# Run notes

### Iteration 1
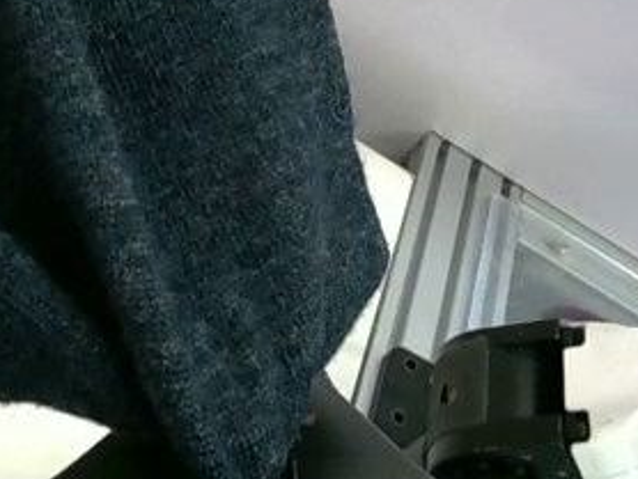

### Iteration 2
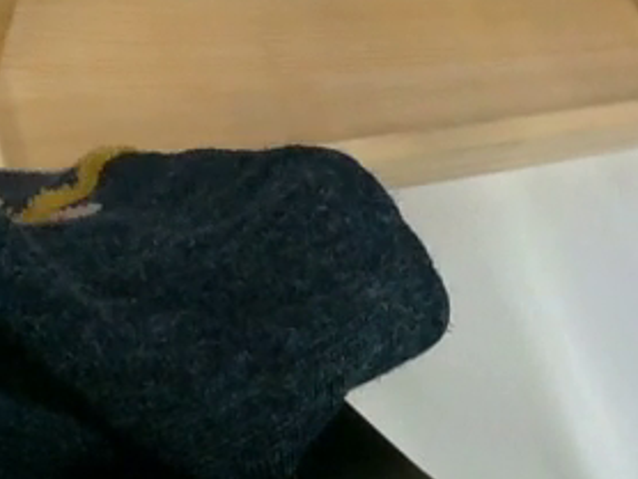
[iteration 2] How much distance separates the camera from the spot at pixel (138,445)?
Looks like 3.4 inches.
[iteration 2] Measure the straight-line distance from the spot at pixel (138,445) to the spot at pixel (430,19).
21.8 inches
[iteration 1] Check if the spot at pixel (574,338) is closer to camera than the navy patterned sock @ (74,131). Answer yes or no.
no
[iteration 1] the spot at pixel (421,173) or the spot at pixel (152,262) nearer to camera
The closer one is the spot at pixel (152,262).
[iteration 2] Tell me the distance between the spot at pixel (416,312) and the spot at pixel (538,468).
~17.8 inches
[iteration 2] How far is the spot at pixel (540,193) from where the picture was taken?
Around 23.6 inches.
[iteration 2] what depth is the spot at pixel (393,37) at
Looks like 23.0 inches.
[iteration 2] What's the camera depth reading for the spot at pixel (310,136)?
20.7 inches, roughly.
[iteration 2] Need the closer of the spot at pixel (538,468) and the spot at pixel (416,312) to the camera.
The spot at pixel (416,312) is closer.
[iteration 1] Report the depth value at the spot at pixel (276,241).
It's about 3.2 inches away.
